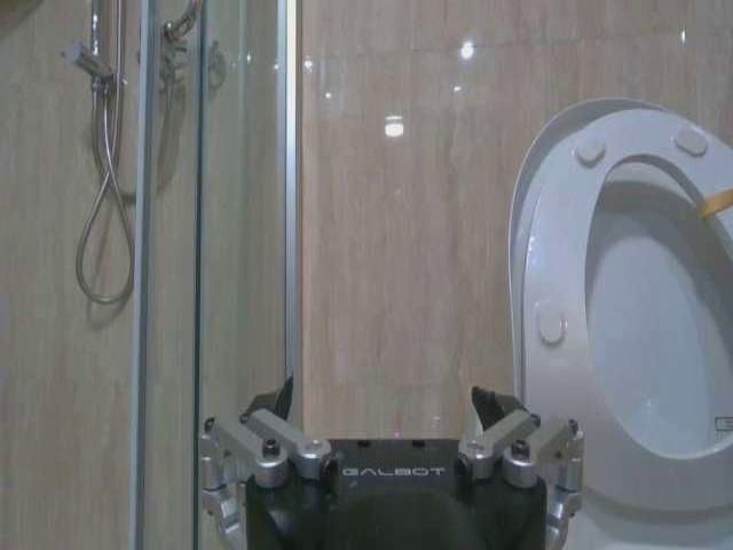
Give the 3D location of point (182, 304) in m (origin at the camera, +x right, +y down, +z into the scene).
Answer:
(-0.216, 0.021, 0.435)

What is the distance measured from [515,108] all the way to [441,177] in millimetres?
208

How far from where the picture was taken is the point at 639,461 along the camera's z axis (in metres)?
0.448

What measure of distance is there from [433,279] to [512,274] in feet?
0.961

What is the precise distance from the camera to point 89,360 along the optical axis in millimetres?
857

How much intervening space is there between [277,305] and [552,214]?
53.9 cm

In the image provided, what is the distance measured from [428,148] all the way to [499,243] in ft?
0.754

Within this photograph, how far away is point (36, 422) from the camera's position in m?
0.855

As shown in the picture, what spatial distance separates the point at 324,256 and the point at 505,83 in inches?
20.36

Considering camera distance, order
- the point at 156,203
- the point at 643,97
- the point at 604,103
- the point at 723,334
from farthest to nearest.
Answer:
the point at 643,97
the point at 604,103
the point at 723,334
the point at 156,203

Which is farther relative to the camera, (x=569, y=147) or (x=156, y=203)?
(x=569, y=147)

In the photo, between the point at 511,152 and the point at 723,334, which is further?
the point at 511,152

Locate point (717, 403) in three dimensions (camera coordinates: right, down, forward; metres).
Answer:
(0.484, 0.127, 0.497)

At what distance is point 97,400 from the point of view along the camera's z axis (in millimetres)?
846

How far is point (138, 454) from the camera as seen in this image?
0.365 m

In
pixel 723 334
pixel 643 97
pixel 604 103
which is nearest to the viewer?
pixel 723 334

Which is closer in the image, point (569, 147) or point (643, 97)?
point (569, 147)

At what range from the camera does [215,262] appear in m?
0.503

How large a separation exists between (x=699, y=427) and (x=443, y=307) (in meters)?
0.439

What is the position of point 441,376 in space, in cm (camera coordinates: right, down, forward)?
(16.3, 15.6, 79.6)

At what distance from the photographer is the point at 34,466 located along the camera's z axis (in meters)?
0.844

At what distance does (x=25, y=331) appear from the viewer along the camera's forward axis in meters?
0.881

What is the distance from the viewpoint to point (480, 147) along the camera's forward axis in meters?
0.842
